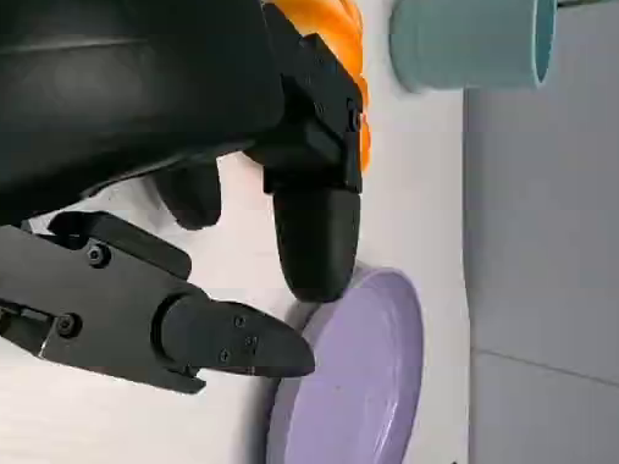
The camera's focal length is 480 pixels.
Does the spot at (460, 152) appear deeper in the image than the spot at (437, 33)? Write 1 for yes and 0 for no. 1
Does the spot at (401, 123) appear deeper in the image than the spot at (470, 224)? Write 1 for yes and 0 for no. 0
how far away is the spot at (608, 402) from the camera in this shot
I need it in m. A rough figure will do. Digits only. 0.53
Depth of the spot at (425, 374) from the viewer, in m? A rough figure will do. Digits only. 0.48
